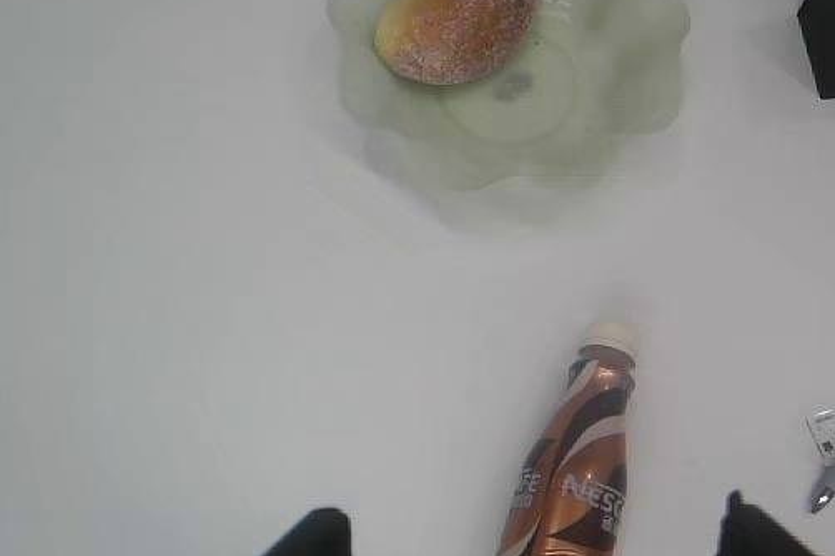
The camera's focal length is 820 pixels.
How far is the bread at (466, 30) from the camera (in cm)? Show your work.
Real size ≈ 9.4 cm
Edge pixels: (376, 30), (528, 30)
Size in pixels = 528 - 376 = 152 px
Depth = focal length · real size / size in pixels = 820 · 9.4 / 152 = 50.7 cm
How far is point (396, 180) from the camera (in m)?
0.514
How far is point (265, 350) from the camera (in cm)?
47.5
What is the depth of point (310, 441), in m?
0.461
